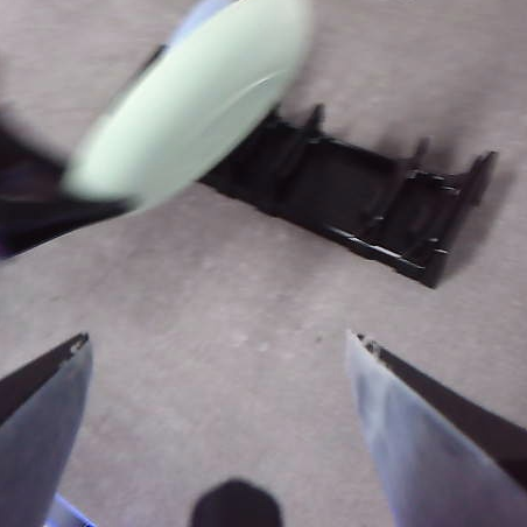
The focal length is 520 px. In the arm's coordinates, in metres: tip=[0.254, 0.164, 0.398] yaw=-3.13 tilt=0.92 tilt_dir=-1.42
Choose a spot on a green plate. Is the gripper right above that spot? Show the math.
Green plate: at (191, 97)
Going straight down, the gripper lands at: (302, 496)
Offset right in the image ≈ -0.045 m
Offset up in the image ≈ 0.211 m
Image right, in the arm's axes = (cos(yaw), sin(yaw)) = (cos(-3.13), sin(-3.13)) = (-1.000, -0.012)
Image up, in the arm's axes = (-sin(yaw), cos(yaw)) = (0.012, -1.000)
Move = offset right × image right + offset up × image up = -0.045 × (-1.000, -0.012) + 0.211 × (0.012, -1.000) = (0.048, -0.210) m
Goal = tip + move = (0.254, 0.164) + (0.048, -0.210) = (0.302, -0.046) m
Distance to move = √(0.048² + (-0.210)²) = 0.215 m
Lined up (within 0.02 m)? 0.215 ≥ 0.02, so no
